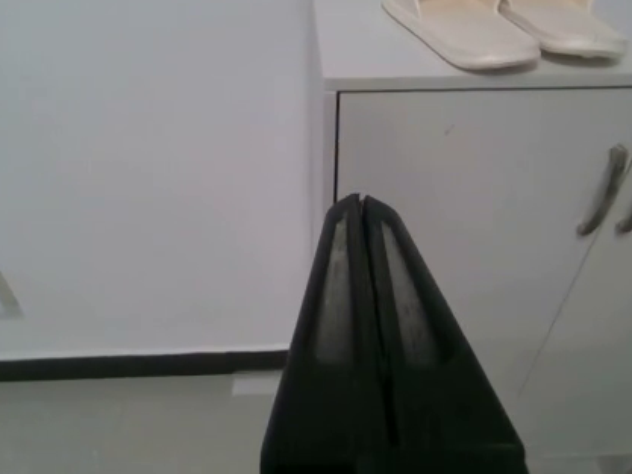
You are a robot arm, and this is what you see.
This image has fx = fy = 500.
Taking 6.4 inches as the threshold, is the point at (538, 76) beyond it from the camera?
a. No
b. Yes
b
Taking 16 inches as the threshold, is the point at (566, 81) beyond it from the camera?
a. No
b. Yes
a
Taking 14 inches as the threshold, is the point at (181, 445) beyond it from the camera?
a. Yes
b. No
a
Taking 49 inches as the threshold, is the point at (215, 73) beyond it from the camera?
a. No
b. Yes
a
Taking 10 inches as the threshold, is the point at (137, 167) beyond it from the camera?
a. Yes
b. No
a
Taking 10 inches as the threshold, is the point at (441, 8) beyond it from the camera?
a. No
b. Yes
b
